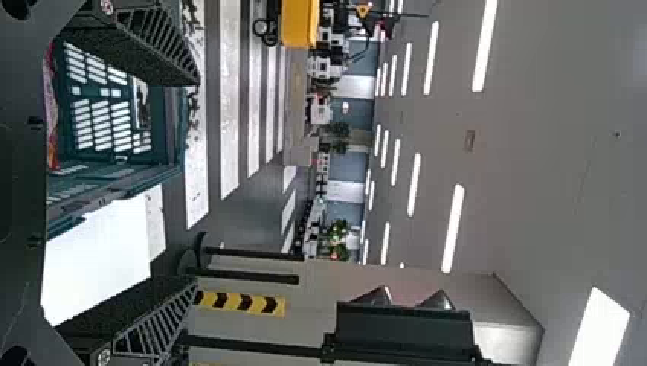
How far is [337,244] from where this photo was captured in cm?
1091.1

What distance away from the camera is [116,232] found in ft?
1.82

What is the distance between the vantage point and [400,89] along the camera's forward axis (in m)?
8.69

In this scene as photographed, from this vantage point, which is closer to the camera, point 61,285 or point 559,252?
point 61,285

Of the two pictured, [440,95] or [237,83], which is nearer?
[237,83]

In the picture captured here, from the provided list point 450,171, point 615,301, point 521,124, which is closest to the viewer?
point 615,301

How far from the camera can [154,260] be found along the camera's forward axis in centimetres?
209.4

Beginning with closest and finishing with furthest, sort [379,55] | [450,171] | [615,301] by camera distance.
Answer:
[615,301], [450,171], [379,55]

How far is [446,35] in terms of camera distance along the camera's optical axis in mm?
5216

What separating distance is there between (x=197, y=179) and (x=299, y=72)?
5071 mm

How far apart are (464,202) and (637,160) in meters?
2.28

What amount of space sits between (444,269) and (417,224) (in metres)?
1.70

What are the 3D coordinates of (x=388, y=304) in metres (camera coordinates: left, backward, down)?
(-0.365, -1.867, 0.695)

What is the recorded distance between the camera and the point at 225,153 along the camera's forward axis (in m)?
3.24

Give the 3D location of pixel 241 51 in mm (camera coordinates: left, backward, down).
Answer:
(862, -3476, -1378)

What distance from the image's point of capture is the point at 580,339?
201.5 cm

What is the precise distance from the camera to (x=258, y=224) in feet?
16.23

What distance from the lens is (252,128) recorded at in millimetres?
4110

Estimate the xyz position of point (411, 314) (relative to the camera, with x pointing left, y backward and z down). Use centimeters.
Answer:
(-45.9, -173.0, 70.1)

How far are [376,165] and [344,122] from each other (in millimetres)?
2440

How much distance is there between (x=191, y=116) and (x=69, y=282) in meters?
2.16

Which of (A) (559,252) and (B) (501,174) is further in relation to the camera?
(B) (501,174)

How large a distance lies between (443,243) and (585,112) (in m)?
2.78
